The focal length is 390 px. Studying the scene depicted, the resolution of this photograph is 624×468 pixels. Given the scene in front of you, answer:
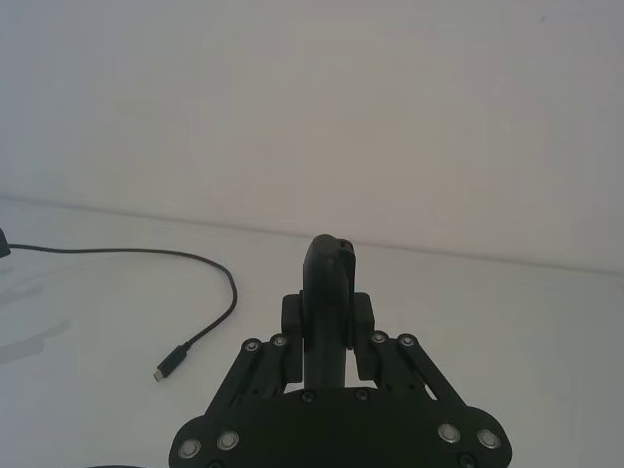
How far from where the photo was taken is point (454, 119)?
0.490 meters

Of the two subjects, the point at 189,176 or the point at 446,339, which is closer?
the point at 446,339

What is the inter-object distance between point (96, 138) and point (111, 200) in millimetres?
106

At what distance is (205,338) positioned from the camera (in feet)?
1.264

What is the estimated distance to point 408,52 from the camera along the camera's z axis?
46.6cm

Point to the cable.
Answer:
[234,292]

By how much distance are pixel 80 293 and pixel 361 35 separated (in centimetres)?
44.3

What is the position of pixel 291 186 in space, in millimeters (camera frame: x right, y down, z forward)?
(-30, -70, 580)

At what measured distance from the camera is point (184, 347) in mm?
365

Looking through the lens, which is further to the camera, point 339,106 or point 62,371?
point 339,106

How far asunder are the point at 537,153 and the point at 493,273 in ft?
0.524

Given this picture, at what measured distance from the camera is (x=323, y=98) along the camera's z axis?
510mm

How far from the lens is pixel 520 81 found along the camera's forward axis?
1.497ft

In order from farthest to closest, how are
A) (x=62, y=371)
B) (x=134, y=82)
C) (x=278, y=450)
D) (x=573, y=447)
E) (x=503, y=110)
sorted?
1. (x=134, y=82)
2. (x=503, y=110)
3. (x=62, y=371)
4. (x=573, y=447)
5. (x=278, y=450)

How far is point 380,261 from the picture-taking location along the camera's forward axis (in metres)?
0.515

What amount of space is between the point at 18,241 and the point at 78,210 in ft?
0.339

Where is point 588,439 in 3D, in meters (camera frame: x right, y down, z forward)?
(0.211, 0.157, 0.298)

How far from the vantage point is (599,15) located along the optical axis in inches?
16.35
